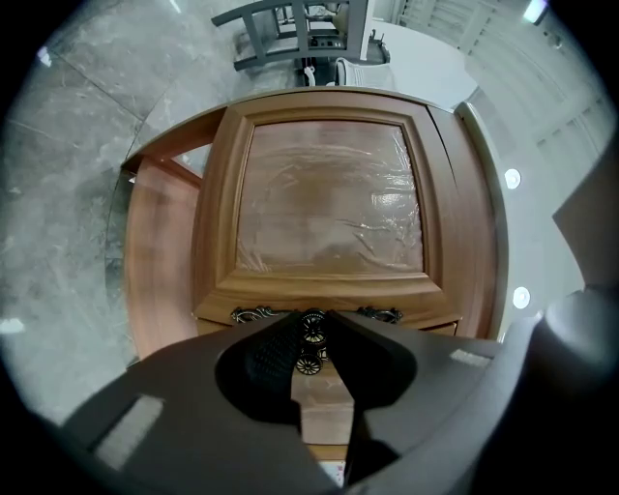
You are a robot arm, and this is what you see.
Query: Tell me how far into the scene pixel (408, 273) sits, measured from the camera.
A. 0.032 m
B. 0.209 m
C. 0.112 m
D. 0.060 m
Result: C
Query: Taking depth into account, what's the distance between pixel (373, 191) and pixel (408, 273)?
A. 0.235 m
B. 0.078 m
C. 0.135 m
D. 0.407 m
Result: B
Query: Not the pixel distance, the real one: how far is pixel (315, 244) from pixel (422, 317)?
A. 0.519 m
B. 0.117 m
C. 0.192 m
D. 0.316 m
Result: B
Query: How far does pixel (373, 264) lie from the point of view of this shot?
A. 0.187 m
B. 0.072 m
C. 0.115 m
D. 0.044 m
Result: C
